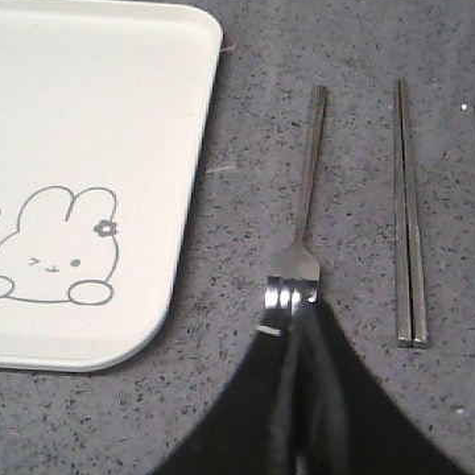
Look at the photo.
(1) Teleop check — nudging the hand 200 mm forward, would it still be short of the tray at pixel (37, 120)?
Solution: yes
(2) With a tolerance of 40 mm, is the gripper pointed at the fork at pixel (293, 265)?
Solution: no
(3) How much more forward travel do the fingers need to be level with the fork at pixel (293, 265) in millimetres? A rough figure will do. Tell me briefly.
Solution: The fork at pixel (293, 265): 186 mm.
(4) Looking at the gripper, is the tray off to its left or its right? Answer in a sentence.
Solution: It's left for the tray.
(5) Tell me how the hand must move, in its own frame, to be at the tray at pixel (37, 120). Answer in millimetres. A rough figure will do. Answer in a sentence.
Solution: Move the gripper 150 mm to the left, 31 mm down and 267 mm forward.
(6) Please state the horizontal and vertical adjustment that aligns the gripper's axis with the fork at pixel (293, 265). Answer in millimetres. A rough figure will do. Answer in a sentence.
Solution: The alignment correction needed for the fork at pixel (293, 265) in the gripper frame is 1 mm to the left and 82 mm down.
